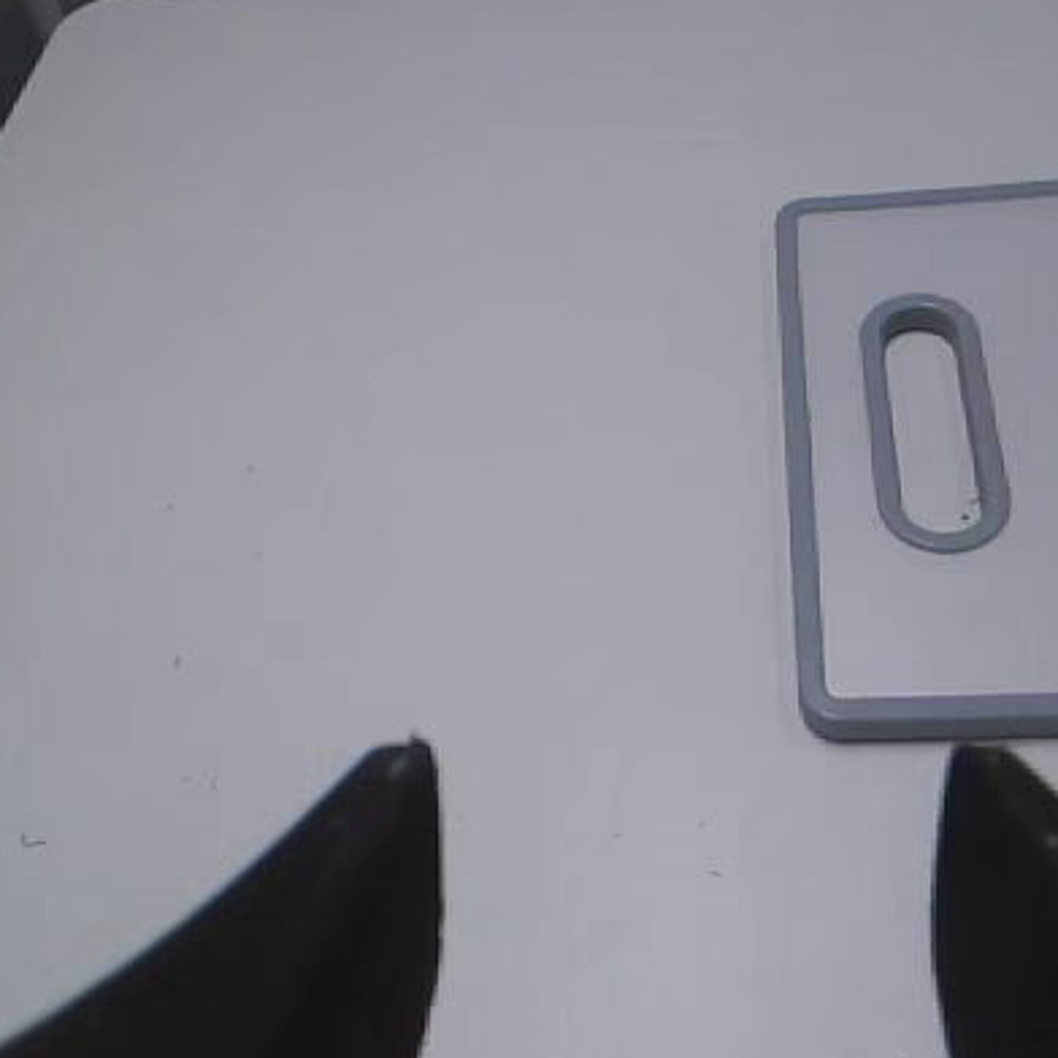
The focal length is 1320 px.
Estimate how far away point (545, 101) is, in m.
0.583
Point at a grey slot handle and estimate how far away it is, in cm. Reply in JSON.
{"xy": [902, 315], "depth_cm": 46.6}
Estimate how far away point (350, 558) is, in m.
0.432
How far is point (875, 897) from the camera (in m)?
0.341
